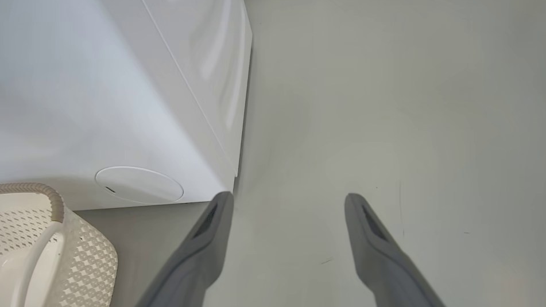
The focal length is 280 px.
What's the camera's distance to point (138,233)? ~414 mm
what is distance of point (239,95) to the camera ~470 mm
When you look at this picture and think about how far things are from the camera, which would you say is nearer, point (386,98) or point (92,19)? Point (92,19)
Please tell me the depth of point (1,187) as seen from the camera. ~336 mm
